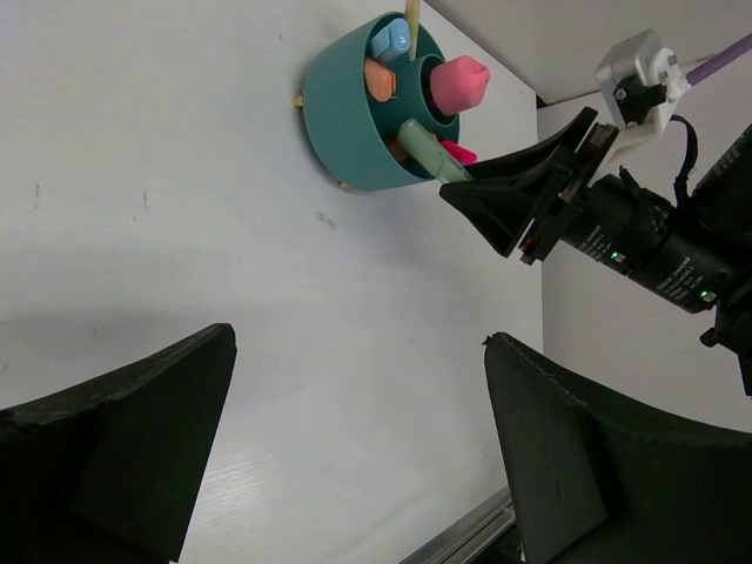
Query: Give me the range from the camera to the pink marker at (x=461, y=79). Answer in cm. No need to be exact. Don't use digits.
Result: Thirty-seven centimetres
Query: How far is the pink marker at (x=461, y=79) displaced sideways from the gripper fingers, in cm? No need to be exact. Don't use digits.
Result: Right: seven centimetres
